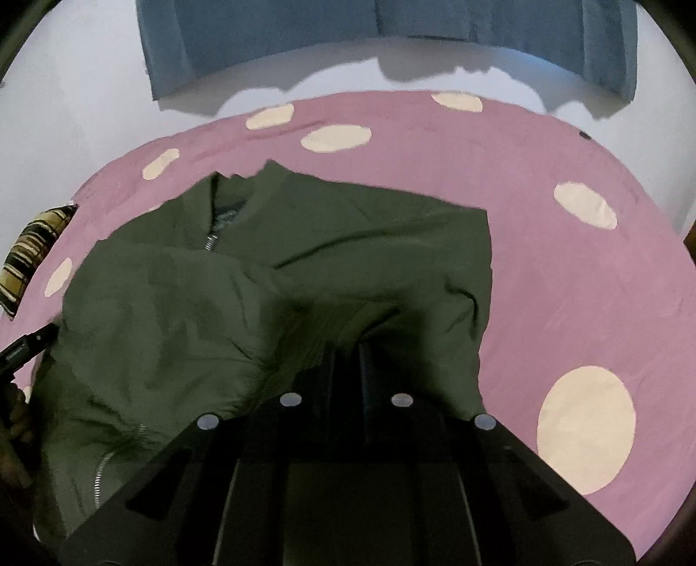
Q: Say the depth of the point at 312,228. (in cm) Number only.
A: 21.4
Q: How far away does the point at 398,75 sit from the point where this was shot, in cm? Number only.
A: 53.5
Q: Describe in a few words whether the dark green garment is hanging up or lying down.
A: Lying down
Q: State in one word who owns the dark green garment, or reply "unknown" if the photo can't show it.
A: Unknown
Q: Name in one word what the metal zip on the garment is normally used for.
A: Fastening
Q: Of the two, the point at 324,116 and the point at 379,245, which is closest to the camera?
A: point at 379,245
Q: camera to the jacket at 182,305 distance pls
(in cm) Number only.
A: 16.1
